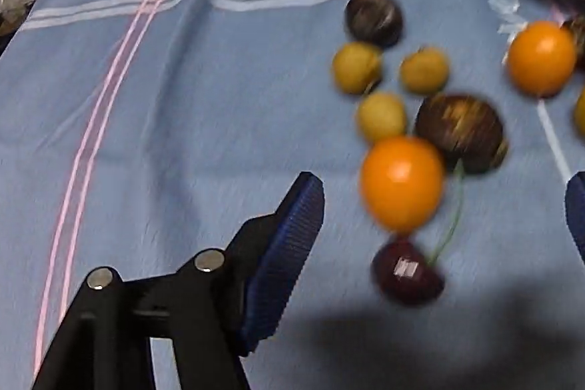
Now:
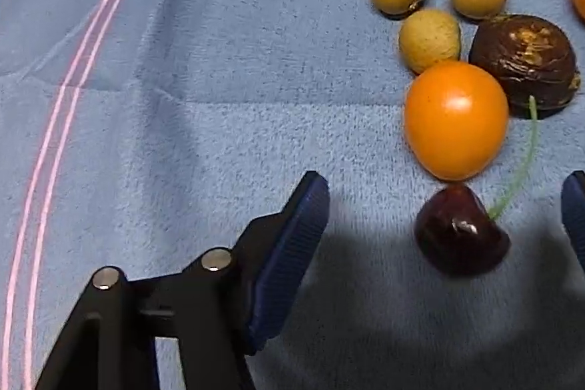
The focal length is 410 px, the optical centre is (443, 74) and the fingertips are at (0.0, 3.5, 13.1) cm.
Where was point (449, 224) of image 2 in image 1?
[392, 269]
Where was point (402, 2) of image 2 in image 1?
[360, 84]
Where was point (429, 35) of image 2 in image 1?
[379, 115]
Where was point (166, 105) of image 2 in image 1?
[170, 176]
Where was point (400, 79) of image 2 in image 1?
[360, 149]
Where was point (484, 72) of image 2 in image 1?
[425, 143]
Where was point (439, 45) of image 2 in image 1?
[387, 124]
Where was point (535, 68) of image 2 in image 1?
[463, 140]
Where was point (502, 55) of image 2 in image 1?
[439, 129]
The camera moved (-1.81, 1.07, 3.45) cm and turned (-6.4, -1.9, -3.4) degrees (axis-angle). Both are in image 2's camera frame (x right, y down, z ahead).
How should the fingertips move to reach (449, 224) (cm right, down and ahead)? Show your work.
Match in image 1: (392, 269)
Lens distortion: too large to triangulate
Estimated depth ≈ 10.9 cm
Right of the camera ≈ 0.2 cm
Down from the camera ≈ 4.2 cm
Offset = (right, down, depth) − fingertips = (0.2, 4.2, 10.9) − (0.0, 3.5, 13.1) = (0.2, 0.7, -2.2) cm
Between the fingers? yes
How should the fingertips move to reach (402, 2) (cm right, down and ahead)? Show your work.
Match in image 1: (360, 84)
Lens distortion: small
With the camera's turn undone = (360, 84) rotated by (6.4, 1.9, 3.4) degrees = (375, 34)
Disparity in y = 34 − 2 = 32 px
Pixels from centre = 34 − 74 = -40 px
Depth = (focal length × move down − pixels from centre × move ahead) / disparity = (410 × 1.07 − (-40) × 3.45) / 32 = (438.7 − (-138)) / 32 = 576.7 / 32 = 18.0 cm
Right of the camera = (x − centre x) × depth / focal length = (402 − 443) × 18.0 / 410 = -1.8 cm
Down from the camera = (y − centre y) × depth / focal length = (2 − 74) × 18.0 / 410 = -3.2 cm
Offset = (right, down, depth) − fingertips = (-1.8, -3.2, 18.0) − (0.0, 3.5, 13.1) = (-1.8, -6.7, 4.9) cm
Between the fingers? no
